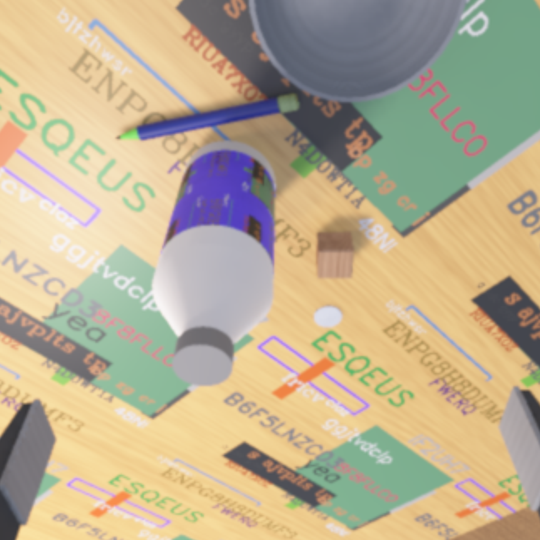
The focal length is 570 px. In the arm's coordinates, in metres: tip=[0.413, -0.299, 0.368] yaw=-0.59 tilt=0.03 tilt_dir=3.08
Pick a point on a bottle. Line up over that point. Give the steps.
Bottle: pixel (218, 258)
Going straight down, the gripper lands at: (280, 28)
Error right in the image ≈ -0.035 m
Error up in the image ≈ -0.083 m
Image right, in the arm's axes = (cos(yaw), sin(yaw)) = (cos(-0.59), sin(-0.59)) = (0.831, -0.556)
Image up, in the arm's axes = (-sin(yaw), cos(yaw)) = (0.556, 0.831)
Move = error right × image right + error up × image up = -0.035 × (0.831, -0.556) + (-0.083) × (0.556, 0.831) = (-0.075, -0.050) m
Goal = tip + move = (0.413, -0.299) + (-0.075, -0.050) = (0.338, -0.349) m
Length of the move = √((-0.075)² + (-0.050)²) = 0.090 m
Already lined up (within 0.02 m)? 0.090 ≥ 0.02, so no
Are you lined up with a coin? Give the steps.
Coin: pixel (328, 316)
Going straight down, the gripper lands at: (280, 28)
Error right in the image ≈ 0.039 m
Error up in the image ≈ -0.247 m
Image right, in the arm's axes = (cos(yaw), sin(yaw)) = (cos(-0.59), sin(-0.59)) = (0.831, -0.556)
Image up, in the arm's axes = (-sin(yaw), cos(yaw)) = (0.556, 0.831)
Move = error right × image right + error up × image up = 0.039 × (0.831, -0.556) + (-0.247) × (0.556, 0.831) = (-0.105, -0.227) m
Goal = tip + move = (0.413, -0.299) + (-0.105, -0.227) = (0.308, -0.526) m
Length of the move = √((-0.105)² + (-0.227)²) = 0.250 m
Lined up (within 0.02 m)? 0.250 ≥ 0.02, so no
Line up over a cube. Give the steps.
Cube: pixel (335, 254)
Going straight down, the gripper lands at: (280, 28)
Error right in the image ≈ 0.039 m
Error up in the image ≈ -0.161 m
Image right, in the arm's axes = (cos(yaw), sin(yaw)) = (cos(-0.59), sin(-0.59)) = (0.831, -0.556)
Image up, in the arm's axes = (-sin(yaw), cos(yaw)) = (0.556, 0.831)
Move = error right × image right + error up × image up = 0.039 × (0.831, -0.556) + (-0.161) × (0.556, 0.831) = (-0.057, -0.155) m
Goal = tip + move = (0.413, -0.299) + (-0.057, -0.155) = (0.356, -0.454) m
Length of the move = √((-0.057)² + (-0.155)²) = 0.165 m
Already lined up (within 0.02 m)? 0.165 ≥ 0.02, so no
